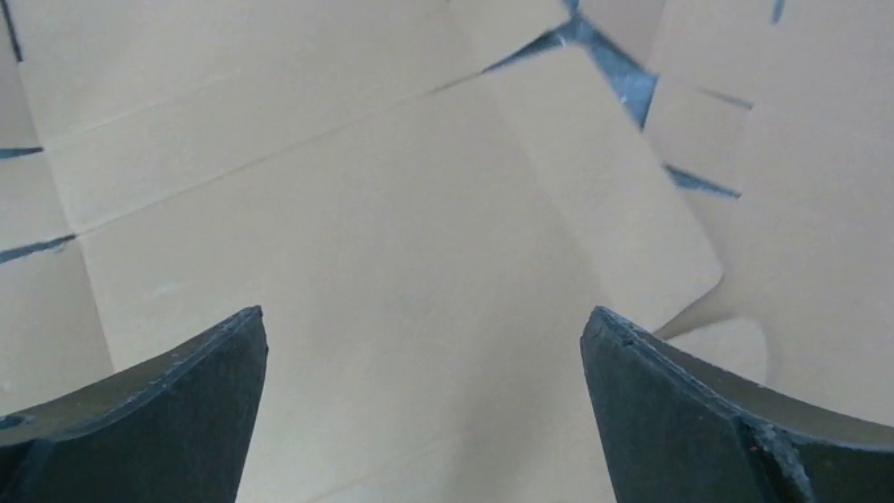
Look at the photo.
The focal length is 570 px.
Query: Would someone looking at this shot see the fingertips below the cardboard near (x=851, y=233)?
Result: Yes
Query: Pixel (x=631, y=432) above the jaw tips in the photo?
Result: No
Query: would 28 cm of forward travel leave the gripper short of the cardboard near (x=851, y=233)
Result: No
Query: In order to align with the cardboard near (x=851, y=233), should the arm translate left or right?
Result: right
